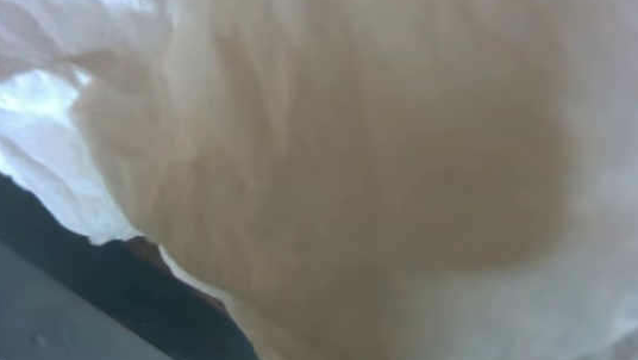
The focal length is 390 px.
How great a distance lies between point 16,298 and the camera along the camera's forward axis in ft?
0.67

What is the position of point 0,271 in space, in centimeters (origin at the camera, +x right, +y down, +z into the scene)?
(-16.4, 4.7, 20.2)

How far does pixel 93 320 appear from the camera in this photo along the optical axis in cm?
20.3

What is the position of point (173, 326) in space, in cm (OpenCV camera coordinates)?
(-7.5, 7.5, 19.9)

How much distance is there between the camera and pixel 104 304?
0.20m

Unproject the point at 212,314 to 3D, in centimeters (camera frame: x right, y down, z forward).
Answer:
(-5.3, 6.7, 19.4)

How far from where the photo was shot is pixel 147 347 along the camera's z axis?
0.20 m

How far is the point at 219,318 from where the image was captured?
0.635 feet

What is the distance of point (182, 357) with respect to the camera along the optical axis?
0.663 ft

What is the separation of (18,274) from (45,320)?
0.092 feet

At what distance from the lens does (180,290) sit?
193mm

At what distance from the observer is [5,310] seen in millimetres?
209

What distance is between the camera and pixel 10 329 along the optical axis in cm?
21.2
